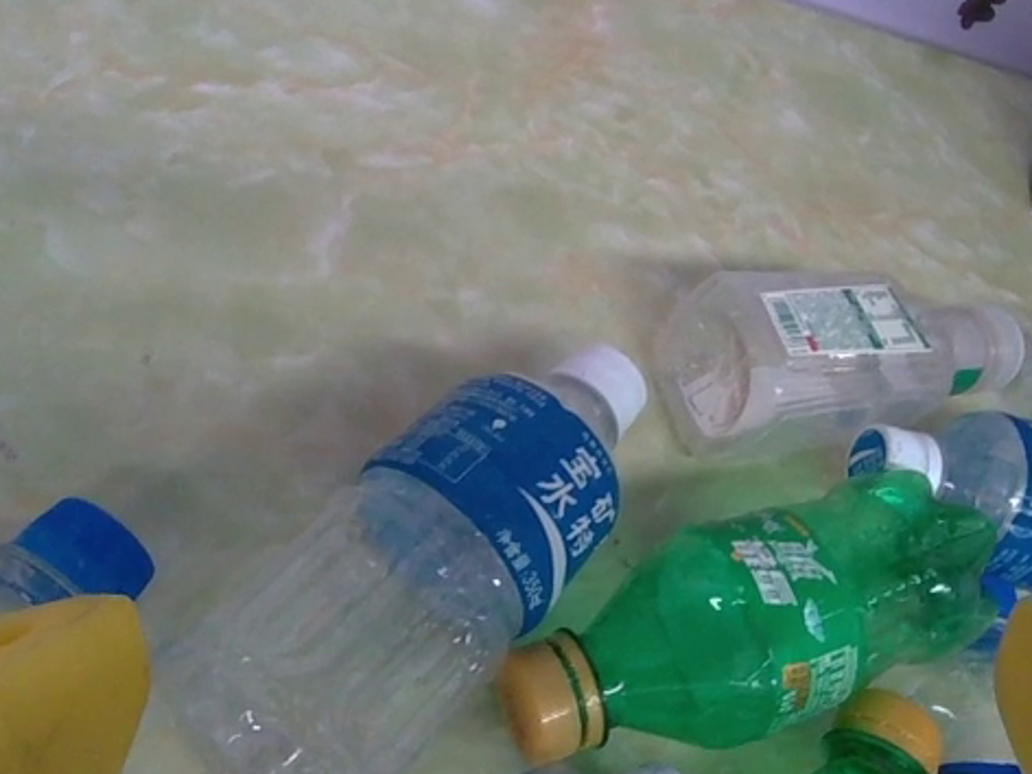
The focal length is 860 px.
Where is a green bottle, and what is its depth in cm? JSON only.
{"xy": [766, 615], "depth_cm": 23.2}
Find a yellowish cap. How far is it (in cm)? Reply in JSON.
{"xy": [547, 687], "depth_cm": 22.2}
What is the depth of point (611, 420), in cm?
26.7
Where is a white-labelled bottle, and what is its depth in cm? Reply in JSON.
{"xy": [775, 364], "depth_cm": 28.6}
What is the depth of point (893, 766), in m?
0.241
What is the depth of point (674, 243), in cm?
38.6
